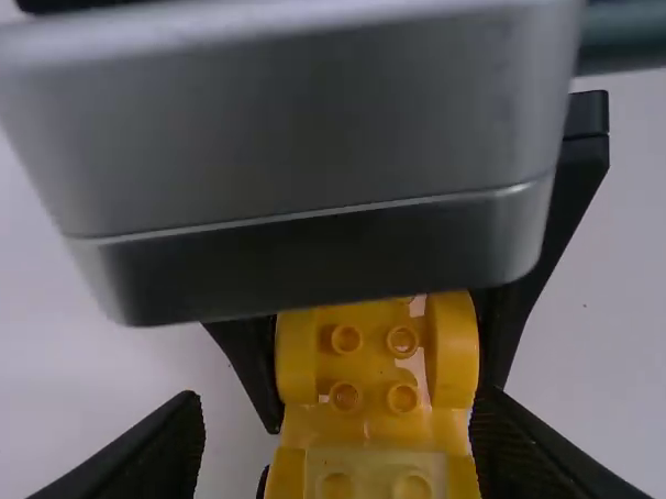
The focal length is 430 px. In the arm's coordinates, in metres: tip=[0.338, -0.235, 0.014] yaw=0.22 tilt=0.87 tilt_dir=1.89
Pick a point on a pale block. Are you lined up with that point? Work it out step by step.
Pale block: pixel (376, 484)
Going straight down, the gripper lands at: (347, 417)
Offset right in the image ≈ 0.008 m
Offset up in the image ≈ -0.015 m
Image right, in the arm's axes = (cos(yaw), sin(yaw)) = (cos(0.22), sin(0.22)) = (0.976, 0.218)
Image up, in the arm's axes = (-sin(yaw), cos(yaw)) = (-0.218, 0.976)
Move = offset right · image right + offset up · image up = 0.008 · (0.976, 0.218) + (-0.015) · (-0.218, 0.976) = (0.011, -0.013) m
Target = tip + move = (0.338, -0.235) + (0.011, -0.013) = (0.349, -0.248) m
Length of the move = √(0.011² + (-0.013)²) = 0.017 m
Lined up (within 0.02 m)? 0.017 < 0.02, so yes
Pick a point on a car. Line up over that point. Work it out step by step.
Car: pixel (372, 424)
Going straight down, the gripper lands at: (347, 417)
Offset right in the image ≈ 0.007 m
Offset up in the image ≈ -0.002 m
Image right, in the arm's axes = (cos(yaw), sin(yaw)) = (cos(0.22), sin(0.22)) = (0.976, 0.218)
Image up, in the arm's axes = (-sin(yaw), cos(yaw)) = (-0.218, 0.976)
Move = offset right · image right + offset up · image up = 0.007 · (0.976, 0.218) + (-0.002) · (-0.218, 0.976) = (0.007, 0.000) m
Target = tip + move = (0.338, -0.235) + (0.007, 0.000) = (0.345, -0.235) m
Length of the move = √(0.007² + 0.000²) = 0.007 m
Lined up to begin with (within 0.02 m)? 0.007 < 0.02, so yes
